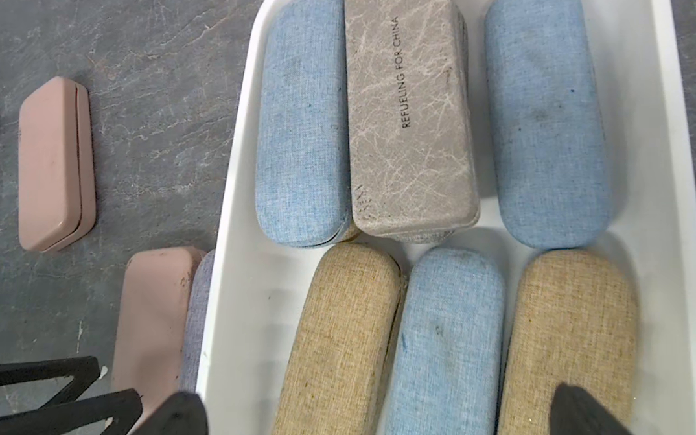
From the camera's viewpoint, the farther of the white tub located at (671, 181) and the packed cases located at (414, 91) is the packed cases.
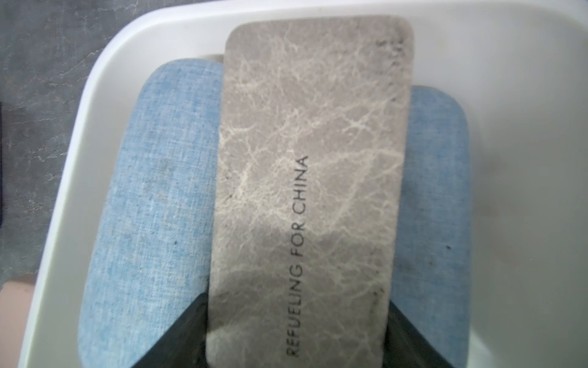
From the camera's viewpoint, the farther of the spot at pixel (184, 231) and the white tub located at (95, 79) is the white tub located at (95, 79).
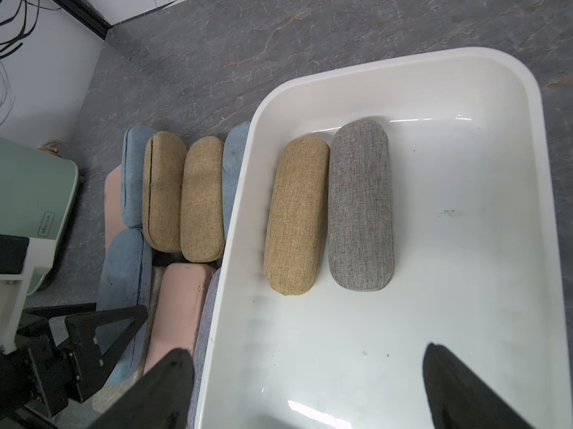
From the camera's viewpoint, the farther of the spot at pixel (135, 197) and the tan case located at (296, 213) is the spot at pixel (135, 197).
